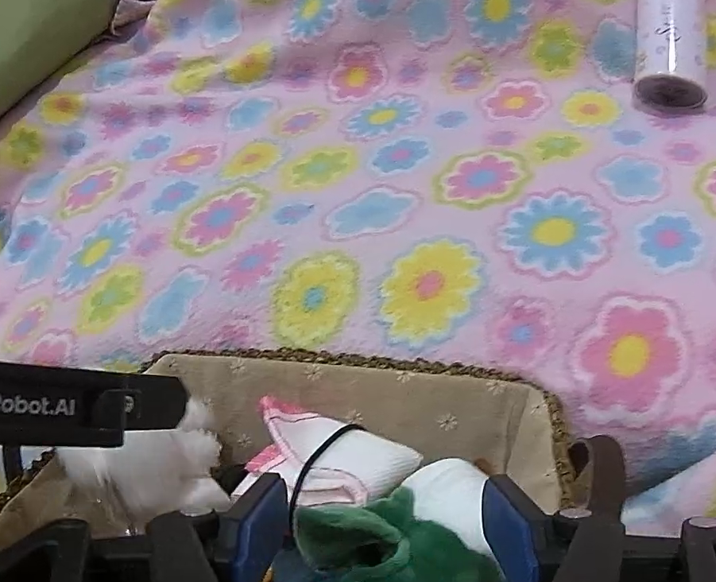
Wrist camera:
Q: Do you have the pink flowered blanket in sight? Answer yes or no.
A: Yes.
Q: Give the pixel coordinates of a green plush.
A: (x=405, y=553)
Q: Which is nearer to the camera, would you say: pixel (x=48, y=304) or pixel (x=40, y=122)?
A: Pixel (x=48, y=304).
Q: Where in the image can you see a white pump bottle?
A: I can't spot any white pump bottle.
Q: From the camera's point of view, how much farther is pixel (x=527, y=390) than pixel (x=96, y=420)?
A: 13.9cm.
